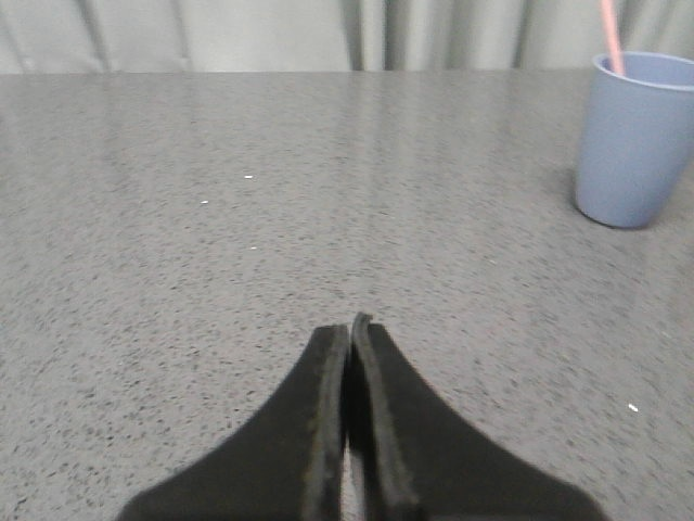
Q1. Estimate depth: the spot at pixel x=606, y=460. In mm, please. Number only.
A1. 226

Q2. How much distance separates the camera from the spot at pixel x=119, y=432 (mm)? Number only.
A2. 230

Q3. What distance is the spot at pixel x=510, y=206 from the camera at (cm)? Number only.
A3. 40.3

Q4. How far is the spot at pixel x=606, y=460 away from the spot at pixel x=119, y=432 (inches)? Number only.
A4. 8.2

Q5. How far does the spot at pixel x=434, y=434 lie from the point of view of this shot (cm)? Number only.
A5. 7.1

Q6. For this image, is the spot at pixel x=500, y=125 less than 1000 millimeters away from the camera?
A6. yep

